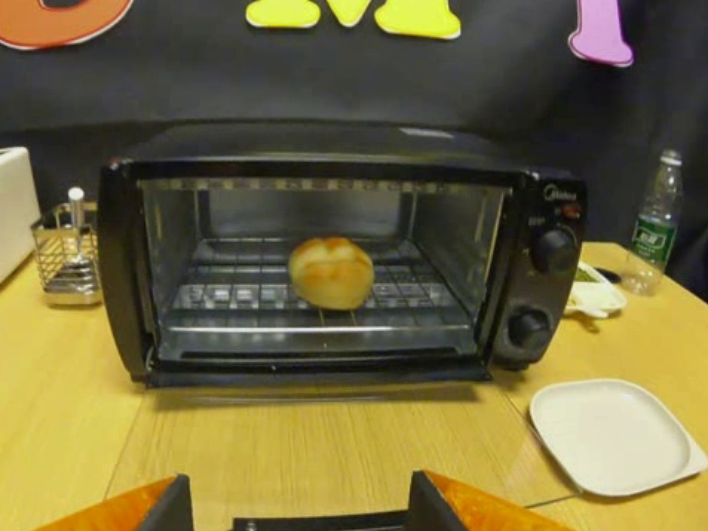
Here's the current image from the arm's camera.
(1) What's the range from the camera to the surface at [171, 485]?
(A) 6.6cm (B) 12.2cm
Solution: B
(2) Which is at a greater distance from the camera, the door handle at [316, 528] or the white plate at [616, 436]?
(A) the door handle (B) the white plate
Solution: B
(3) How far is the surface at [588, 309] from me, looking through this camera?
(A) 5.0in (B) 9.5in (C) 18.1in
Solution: C
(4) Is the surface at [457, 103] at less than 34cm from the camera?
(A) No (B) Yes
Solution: A
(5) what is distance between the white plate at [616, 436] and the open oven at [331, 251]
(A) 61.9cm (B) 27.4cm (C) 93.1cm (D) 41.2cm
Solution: B
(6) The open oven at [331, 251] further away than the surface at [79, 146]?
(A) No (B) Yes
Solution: A
